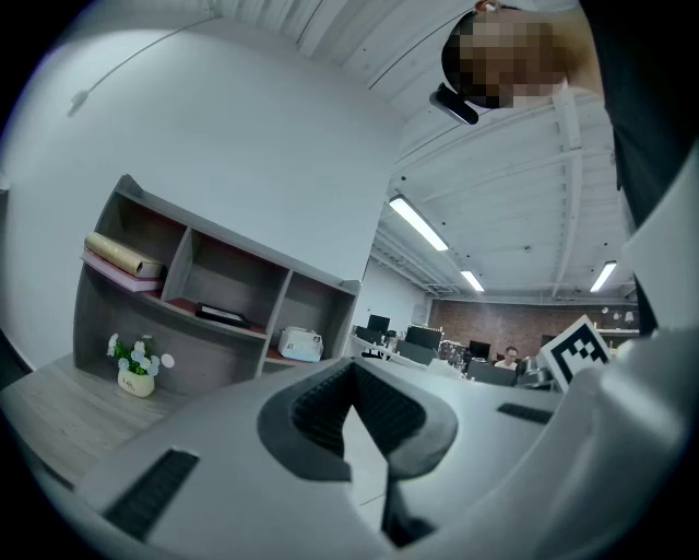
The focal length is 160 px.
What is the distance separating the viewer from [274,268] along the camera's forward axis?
1.648ft

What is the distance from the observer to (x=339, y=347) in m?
0.562

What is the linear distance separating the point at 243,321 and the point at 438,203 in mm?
2383

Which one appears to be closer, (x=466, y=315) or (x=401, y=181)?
(x=401, y=181)

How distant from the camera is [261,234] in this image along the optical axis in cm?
51.3

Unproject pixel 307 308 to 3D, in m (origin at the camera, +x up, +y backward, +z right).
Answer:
(-0.109, -0.605, -0.159)

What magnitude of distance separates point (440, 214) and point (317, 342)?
2.390 metres

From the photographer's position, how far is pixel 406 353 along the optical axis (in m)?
2.345

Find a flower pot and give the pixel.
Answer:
(134, 377)

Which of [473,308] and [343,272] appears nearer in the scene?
[343,272]

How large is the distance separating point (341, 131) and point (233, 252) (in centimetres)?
79.6

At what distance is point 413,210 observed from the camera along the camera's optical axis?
1632 millimetres

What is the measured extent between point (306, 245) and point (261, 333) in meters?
0.346

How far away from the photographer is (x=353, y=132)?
0.733 meters

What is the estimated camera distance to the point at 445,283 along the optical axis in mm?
4121

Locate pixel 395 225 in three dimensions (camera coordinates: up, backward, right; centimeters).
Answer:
(92.0, -266.3, 78.3)

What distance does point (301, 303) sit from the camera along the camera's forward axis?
0.593m

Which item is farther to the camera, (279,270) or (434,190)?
(434,190)
